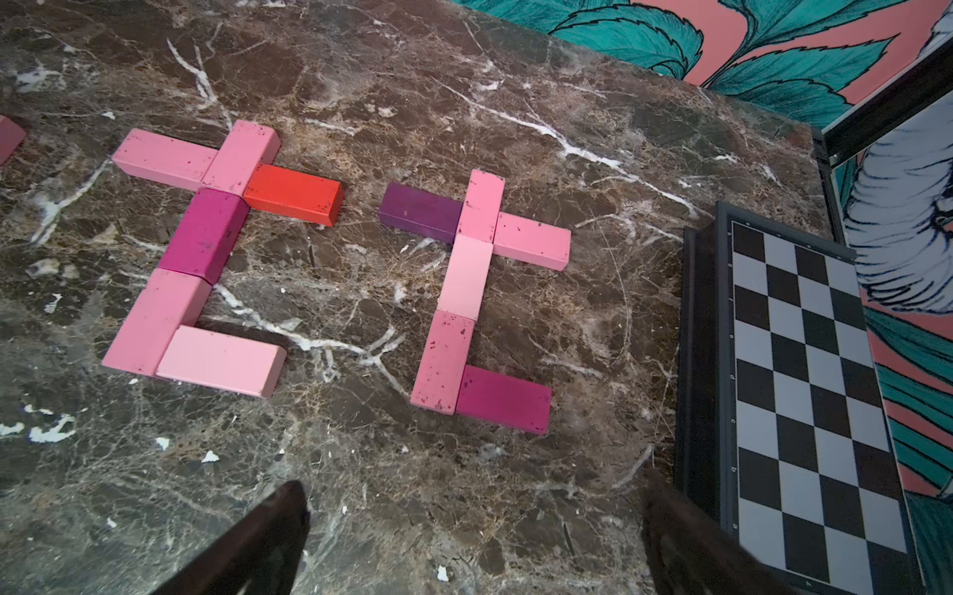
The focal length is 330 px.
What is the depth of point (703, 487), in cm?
21.1
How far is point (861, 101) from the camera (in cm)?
39.2
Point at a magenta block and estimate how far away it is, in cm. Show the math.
Position in the image: (206, 234)
Edges: (187, 273), (224, 192)
Size in the image = √((224 − 187)² + (273 − 192)²) = 89 px
Physical size ≈ 5.8 cm
Depth = focal length × physical size / size in the image = 330 × 5.8 / 89 = 21.5 cm
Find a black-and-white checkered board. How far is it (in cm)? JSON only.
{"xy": [822, 511], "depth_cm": 20.3}
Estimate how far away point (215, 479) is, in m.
0.19
